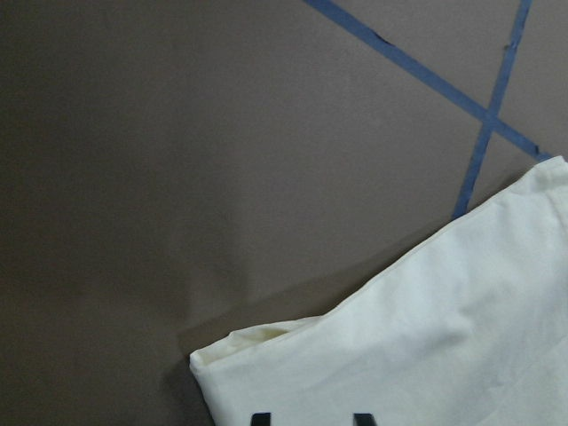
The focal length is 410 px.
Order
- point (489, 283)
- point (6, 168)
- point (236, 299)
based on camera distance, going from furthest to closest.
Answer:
point (489, 283) → point (236, 299) → point (6, 168)

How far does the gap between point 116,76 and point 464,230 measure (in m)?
0.216

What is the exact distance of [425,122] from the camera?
25.5 centimetres

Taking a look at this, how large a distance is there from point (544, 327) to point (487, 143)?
0.450 feet

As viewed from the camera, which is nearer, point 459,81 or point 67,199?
point 67,199

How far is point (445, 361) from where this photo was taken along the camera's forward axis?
25.0 cm

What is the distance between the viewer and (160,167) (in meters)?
0.200

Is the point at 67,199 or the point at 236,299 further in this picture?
the point at 236,299

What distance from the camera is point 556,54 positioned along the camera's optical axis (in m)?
0.297

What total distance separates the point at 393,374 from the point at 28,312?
0.618 feet

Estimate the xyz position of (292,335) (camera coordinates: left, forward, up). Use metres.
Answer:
(-0.004, 0.211, -0.062)

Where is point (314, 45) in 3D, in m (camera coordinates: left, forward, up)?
(-0.017, 0.230, 0.095)

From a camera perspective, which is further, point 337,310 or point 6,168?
point 337,310

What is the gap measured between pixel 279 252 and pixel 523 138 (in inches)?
7.55

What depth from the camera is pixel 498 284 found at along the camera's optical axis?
0.878ft

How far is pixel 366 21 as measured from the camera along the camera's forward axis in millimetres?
242

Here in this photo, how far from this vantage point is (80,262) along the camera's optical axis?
7.37 inches

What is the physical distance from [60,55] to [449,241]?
23.2 cm

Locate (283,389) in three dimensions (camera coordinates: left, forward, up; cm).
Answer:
(0.0, 21.1, -8.9)

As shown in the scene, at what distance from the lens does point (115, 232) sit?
193mm

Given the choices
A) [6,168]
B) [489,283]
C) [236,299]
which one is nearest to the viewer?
[6,168]

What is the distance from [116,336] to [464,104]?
24.4cm

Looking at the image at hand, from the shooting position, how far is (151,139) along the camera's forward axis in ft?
0.650
